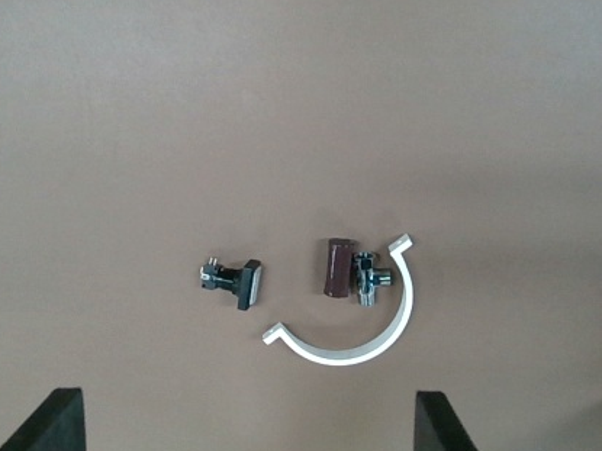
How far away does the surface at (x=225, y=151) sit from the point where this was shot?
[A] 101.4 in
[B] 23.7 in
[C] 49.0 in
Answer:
B
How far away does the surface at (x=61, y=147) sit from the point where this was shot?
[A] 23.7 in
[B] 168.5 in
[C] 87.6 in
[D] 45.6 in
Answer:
A
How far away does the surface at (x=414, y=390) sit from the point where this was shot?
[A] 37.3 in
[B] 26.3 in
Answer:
B
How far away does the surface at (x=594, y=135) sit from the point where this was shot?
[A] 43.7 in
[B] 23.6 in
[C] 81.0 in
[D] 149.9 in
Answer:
B
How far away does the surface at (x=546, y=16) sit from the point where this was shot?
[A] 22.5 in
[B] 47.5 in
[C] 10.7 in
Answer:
A
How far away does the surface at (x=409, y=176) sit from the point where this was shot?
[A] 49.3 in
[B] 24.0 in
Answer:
B
